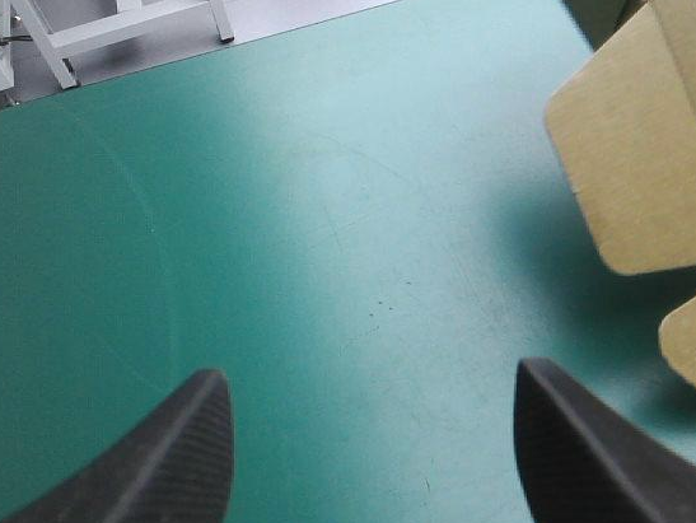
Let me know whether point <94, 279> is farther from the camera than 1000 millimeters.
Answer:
no
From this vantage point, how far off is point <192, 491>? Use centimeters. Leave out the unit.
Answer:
9.9
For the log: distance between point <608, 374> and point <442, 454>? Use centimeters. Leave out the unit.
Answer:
13.3
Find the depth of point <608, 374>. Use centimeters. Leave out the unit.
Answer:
44.9
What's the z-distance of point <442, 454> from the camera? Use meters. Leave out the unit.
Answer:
0.431
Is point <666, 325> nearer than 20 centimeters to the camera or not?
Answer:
no
